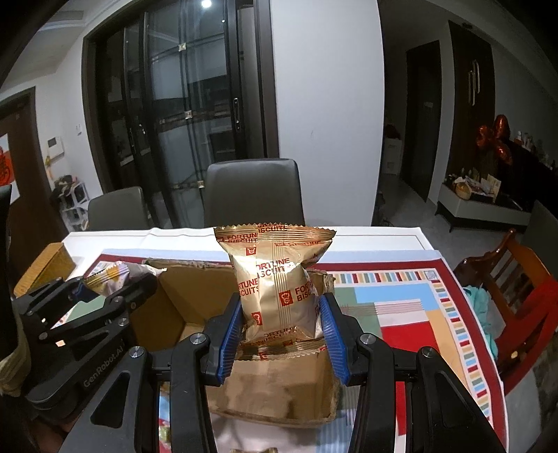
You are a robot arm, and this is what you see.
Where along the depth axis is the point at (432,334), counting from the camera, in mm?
~275mm
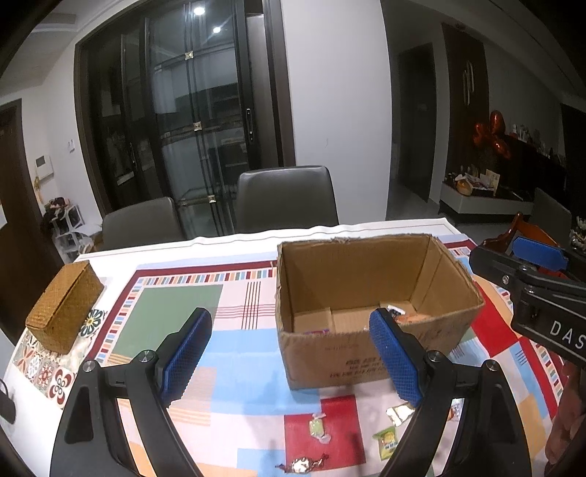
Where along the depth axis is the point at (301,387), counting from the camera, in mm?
~262mm
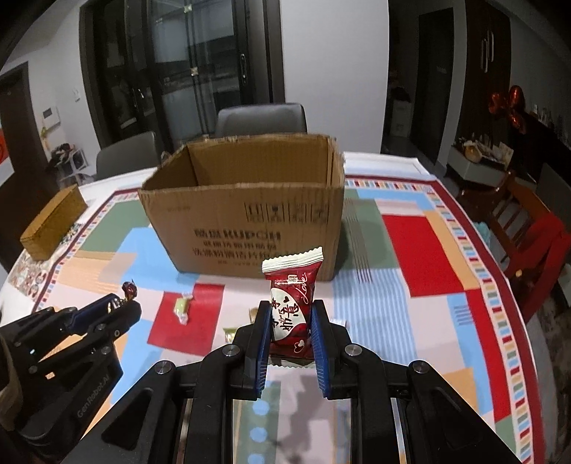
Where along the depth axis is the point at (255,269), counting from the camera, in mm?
~291mm
